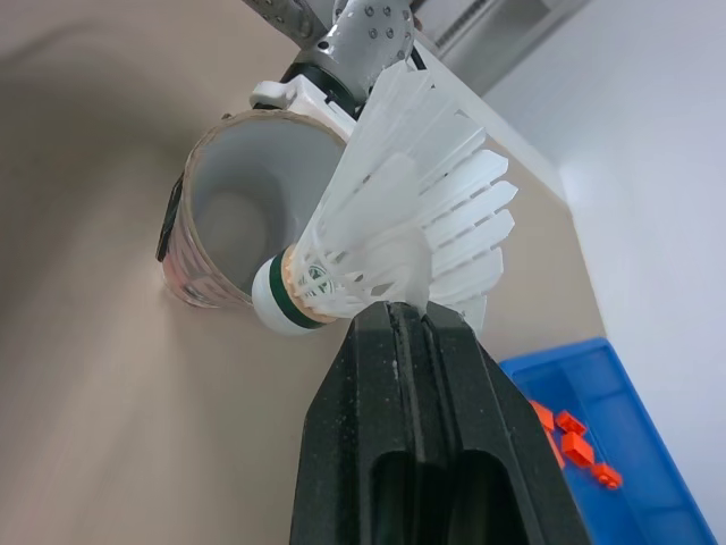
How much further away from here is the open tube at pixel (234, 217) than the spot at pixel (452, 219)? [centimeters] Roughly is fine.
Approximately 11cm

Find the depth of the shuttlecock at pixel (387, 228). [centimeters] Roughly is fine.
Approximately 12cm

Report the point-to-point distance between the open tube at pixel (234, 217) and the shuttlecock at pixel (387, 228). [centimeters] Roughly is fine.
Approximately 14cm

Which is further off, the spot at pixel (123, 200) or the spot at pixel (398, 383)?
The spot at pixel (123, 200)

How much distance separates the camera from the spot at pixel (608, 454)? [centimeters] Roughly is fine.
Approximately 44cm

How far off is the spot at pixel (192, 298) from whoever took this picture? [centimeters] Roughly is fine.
Approximately 22cm

